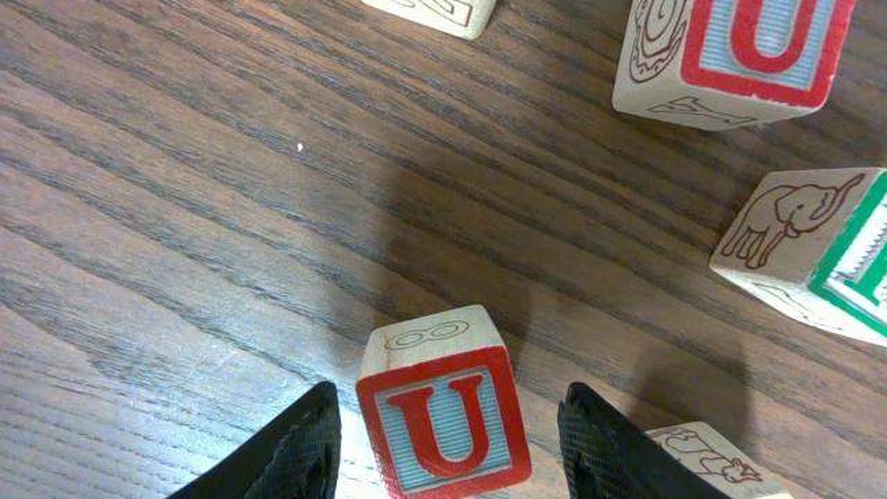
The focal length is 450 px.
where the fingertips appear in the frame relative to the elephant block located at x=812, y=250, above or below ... below
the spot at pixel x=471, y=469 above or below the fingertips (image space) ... below
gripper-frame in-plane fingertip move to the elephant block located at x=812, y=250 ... 8 centimeters to the right; 3 centimeters up
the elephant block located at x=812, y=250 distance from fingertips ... 8 centimeters
